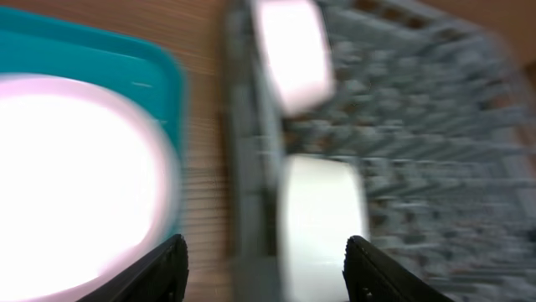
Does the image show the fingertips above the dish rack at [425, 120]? No.
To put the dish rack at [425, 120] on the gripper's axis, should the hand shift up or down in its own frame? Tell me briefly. The gripper should go down.
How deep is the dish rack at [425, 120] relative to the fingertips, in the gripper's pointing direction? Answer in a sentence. The approach depth from the fingertips to the dish rack at [425, 120] is about 0.331 meters.
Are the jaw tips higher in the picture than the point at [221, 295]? Yes.
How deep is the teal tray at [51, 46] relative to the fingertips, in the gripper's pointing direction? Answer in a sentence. The approach depth from the fingertips to the teal tray at [51, 46] is about 0.203 meters.
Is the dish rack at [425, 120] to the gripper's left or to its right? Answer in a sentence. Relative to my fingers, the dish rack at [425, 120] is on my right.
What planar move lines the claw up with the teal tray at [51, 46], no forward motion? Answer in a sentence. In the wrist camera view, aligning the jaws with the teal tray at [51, 46] takes a move of 0.207 meters to the left and 0.054 meters up.
